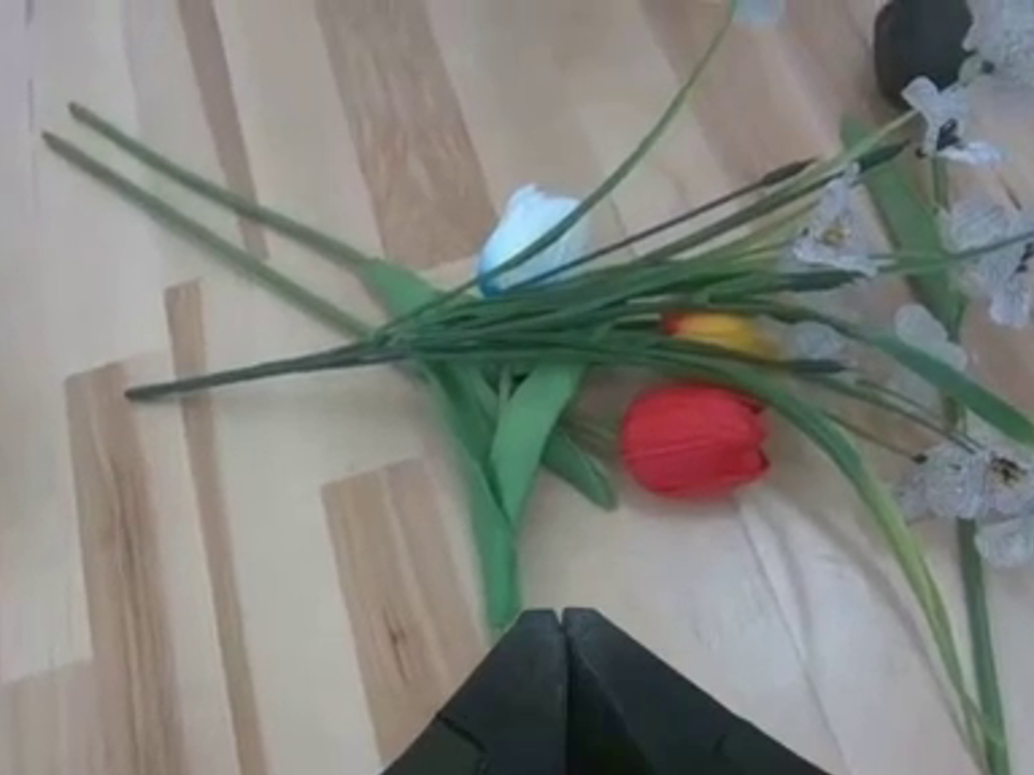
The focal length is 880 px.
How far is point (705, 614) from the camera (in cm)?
27.9
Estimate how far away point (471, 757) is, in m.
0.068
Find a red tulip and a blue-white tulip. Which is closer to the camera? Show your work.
Red tulip: pixel (692, 436), depth: about 26.9 cm
Blue-white tulip: pixel (535, 211), depth: about 29.9 cm
Depths: 26.9 < 29.9
Closer: red tulip
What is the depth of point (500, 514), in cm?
27.4
